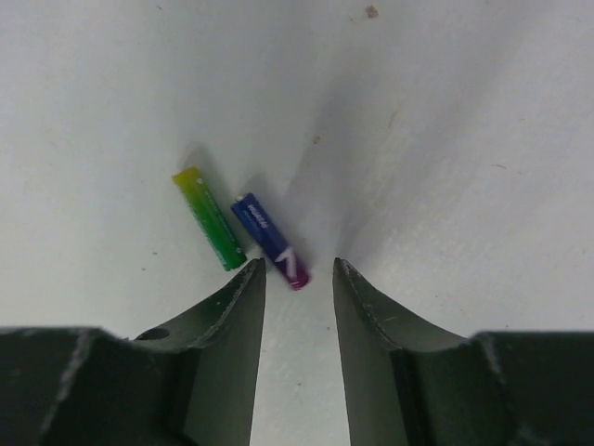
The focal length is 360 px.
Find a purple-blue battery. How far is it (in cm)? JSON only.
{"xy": [251, 213], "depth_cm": 14.0}
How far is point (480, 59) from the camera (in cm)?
12.7
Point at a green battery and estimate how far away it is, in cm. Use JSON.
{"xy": [190, 181], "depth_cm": 13.7}
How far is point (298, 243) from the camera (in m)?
0.150
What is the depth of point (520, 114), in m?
0.132
